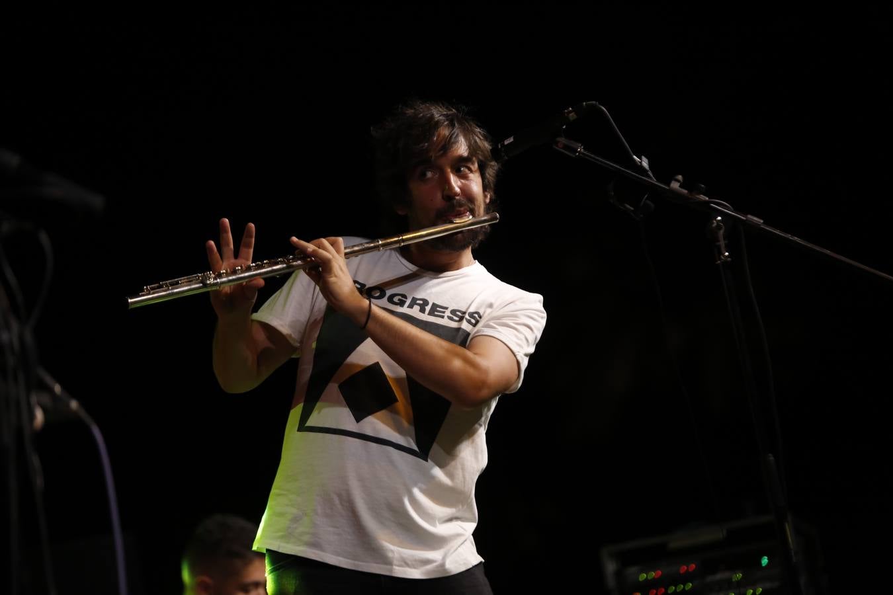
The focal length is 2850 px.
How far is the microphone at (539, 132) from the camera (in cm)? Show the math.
Edges: (493, 156), (598, 103)
True size across the view ≈ 18.7 cm
Apparent size = sqrt((598 - 493)^2 + (156 - 103)^2) = 118 px
Depth = focal length * true size / apparent size = 2850 * 18.7 / 118 = 451.7 cm
